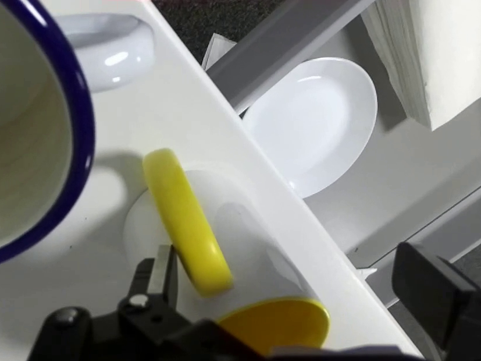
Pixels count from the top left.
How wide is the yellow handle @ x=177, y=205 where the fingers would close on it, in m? Roughly 0.016 m.
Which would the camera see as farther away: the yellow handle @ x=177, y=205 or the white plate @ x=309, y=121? The white plate.
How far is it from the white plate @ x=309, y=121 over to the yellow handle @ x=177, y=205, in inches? Roughly 14.3 in.
